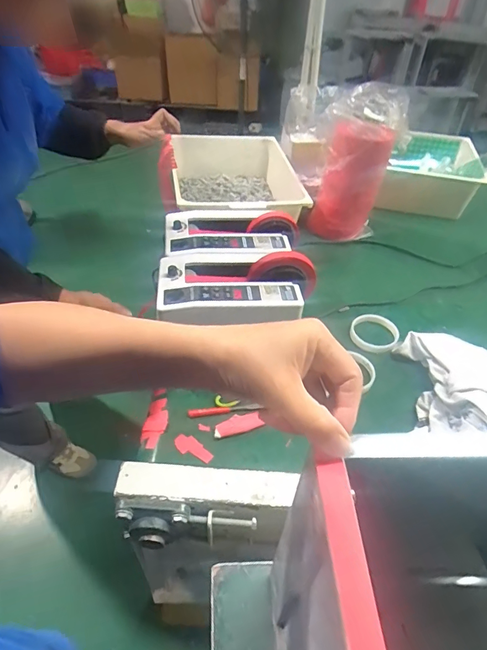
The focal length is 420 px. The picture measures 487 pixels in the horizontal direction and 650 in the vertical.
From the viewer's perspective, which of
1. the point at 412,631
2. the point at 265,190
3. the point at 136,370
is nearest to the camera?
the point at 136,370

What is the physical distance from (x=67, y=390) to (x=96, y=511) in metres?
1.209

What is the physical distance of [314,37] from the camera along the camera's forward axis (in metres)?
1.100

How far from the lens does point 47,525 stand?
1.267 meters

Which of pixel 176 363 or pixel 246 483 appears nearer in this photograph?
pixel 176 363

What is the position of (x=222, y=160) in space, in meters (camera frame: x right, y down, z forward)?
(-0.057, -0.449, 1.153)

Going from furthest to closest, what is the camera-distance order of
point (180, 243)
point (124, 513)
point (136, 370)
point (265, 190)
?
point (265, 190) > point (180, 243) > point (124, 513) > point (136, 370)

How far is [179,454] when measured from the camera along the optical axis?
580 millimetres

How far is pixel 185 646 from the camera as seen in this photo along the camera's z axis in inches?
39.17

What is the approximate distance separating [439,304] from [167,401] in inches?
22.60

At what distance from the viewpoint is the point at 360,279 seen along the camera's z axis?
2.985 ft

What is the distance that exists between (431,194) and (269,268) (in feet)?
2.253

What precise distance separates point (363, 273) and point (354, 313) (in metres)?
0.146

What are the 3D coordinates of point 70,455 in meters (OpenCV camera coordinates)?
(-0.538, 0.405, 1.312)

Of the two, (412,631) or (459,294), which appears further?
(459,294)

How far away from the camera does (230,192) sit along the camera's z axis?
3.507ft

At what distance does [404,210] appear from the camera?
1.118 m

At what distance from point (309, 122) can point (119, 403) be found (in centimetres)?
103.3

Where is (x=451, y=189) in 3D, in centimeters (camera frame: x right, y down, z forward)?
(52.6, -34.4, 106.9)

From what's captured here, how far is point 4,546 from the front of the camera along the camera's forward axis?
118.9cm

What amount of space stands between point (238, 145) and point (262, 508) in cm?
93.6

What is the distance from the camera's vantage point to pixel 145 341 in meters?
0.271

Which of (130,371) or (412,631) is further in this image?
(412,631)
